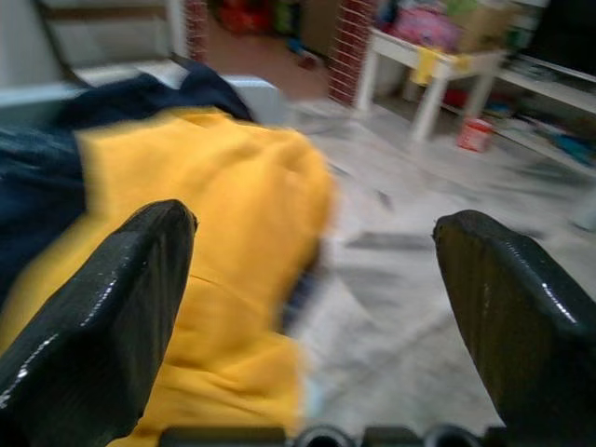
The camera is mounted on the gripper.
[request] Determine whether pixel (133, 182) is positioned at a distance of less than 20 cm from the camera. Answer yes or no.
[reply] No.
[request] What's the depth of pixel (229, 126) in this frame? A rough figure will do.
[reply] 32 cm.
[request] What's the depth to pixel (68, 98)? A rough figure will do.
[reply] 43 cm.
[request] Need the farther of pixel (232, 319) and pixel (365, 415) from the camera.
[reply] Pixel (365, 415).
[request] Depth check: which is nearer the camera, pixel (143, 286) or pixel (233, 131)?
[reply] Pixel (143, 286).
